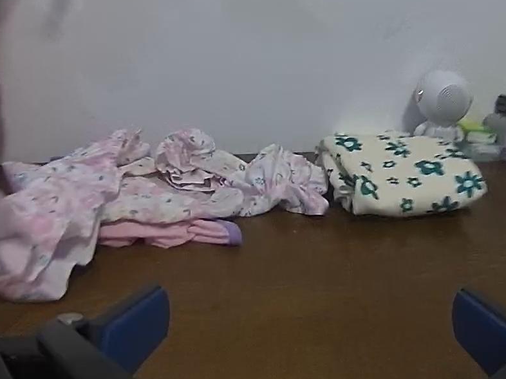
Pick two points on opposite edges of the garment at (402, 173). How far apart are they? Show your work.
Real size ~ 16.7 cm
Opposite edges: (327, 176), (480, 171)
Size in the image = sqrt((480 - 327)**2 + (176 - 171)**2) = 153 px
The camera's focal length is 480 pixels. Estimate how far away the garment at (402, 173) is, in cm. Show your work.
Distance from the camera = focal length * real size / size in the image = 480 * 16.7 / 153 = 52.4 cm
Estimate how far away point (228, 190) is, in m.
0.478
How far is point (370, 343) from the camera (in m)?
0.302
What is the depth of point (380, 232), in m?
0.457
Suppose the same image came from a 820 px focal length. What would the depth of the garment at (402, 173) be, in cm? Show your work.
Distance from the camera = focal length * real size / size in the image = 820 * 16.7 / 153 = 89.5 cm
